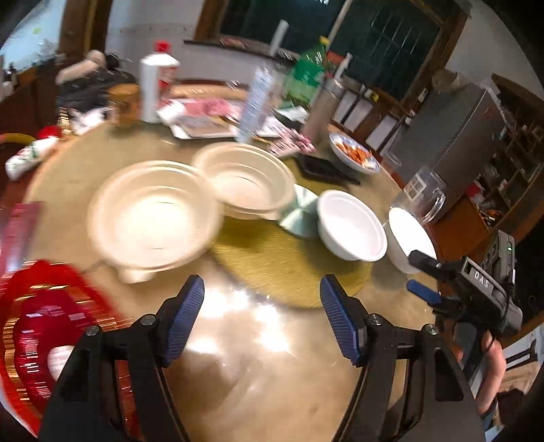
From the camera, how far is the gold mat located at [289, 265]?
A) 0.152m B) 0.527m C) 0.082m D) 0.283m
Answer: D
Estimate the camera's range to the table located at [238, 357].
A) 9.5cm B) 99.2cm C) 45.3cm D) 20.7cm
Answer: D
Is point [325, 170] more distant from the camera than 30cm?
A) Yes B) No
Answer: A
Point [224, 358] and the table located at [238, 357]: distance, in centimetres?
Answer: 1.6cm
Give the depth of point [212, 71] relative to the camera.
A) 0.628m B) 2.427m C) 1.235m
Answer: C
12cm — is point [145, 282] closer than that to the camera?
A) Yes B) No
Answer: B
